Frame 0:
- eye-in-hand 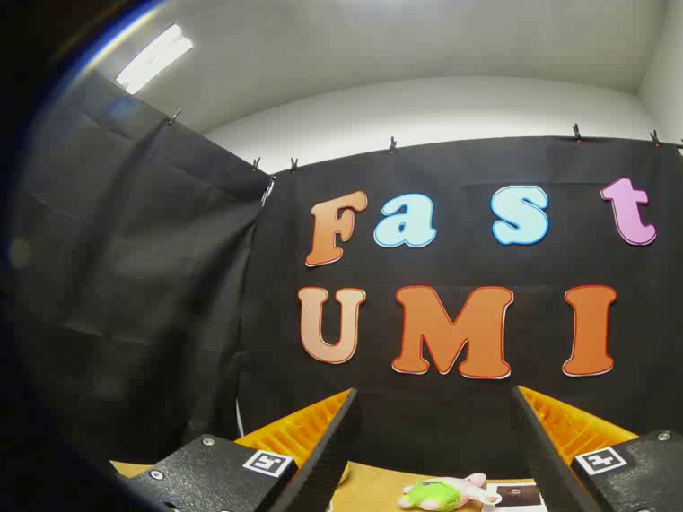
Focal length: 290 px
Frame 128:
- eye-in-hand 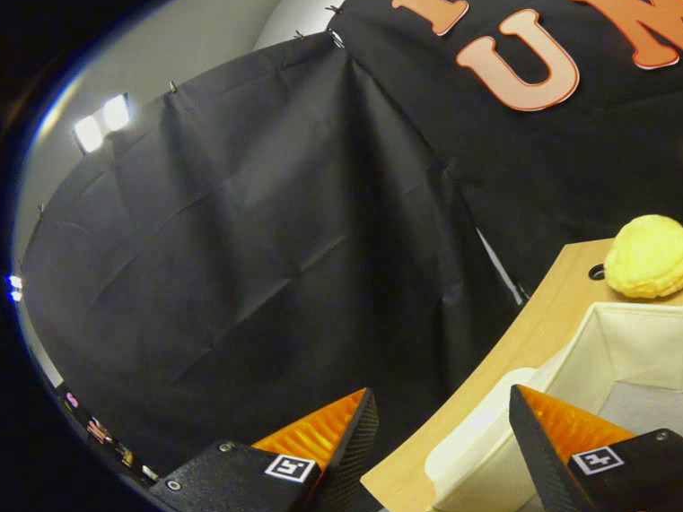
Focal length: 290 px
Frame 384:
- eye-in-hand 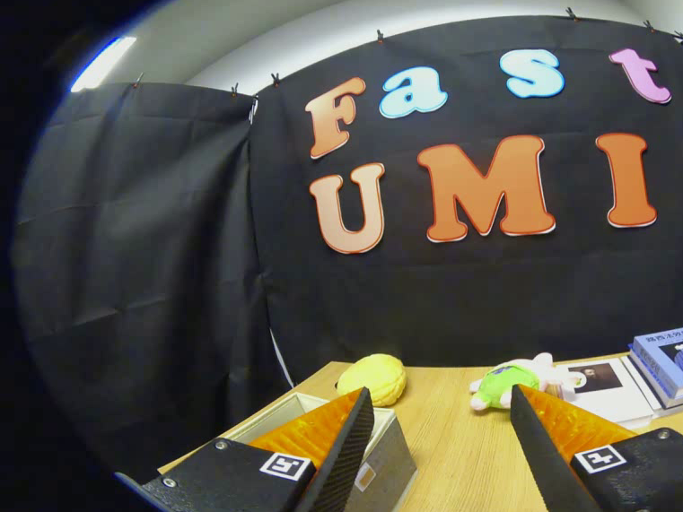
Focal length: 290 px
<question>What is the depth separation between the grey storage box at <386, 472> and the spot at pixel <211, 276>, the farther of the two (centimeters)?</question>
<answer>72.2 cm</answer>
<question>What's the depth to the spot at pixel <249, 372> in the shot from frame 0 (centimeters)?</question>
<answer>109.8 cm</answer>
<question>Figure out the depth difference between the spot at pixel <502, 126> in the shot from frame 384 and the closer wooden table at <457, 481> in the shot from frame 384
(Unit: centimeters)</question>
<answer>33.3 cm</answer>
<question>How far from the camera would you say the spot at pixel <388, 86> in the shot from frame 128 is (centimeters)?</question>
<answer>85.5 cm</answer>
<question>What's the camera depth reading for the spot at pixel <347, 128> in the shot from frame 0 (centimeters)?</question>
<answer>191.4 cm</answer>
